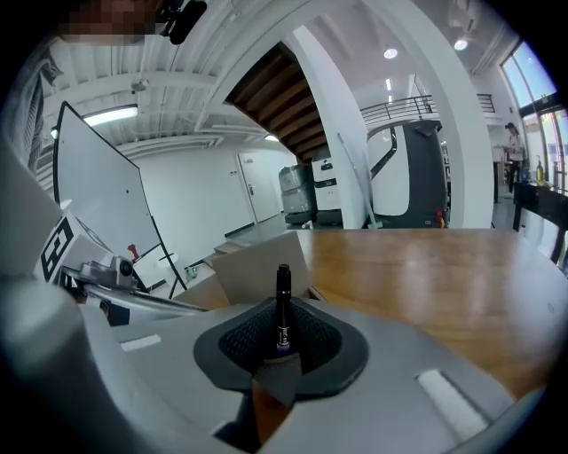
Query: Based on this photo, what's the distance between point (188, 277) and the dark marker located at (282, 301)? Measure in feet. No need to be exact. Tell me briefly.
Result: Just about 9 ft.
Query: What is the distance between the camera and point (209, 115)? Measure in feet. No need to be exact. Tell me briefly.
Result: The depth is 6 ft.
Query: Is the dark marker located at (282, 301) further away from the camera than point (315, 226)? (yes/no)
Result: no
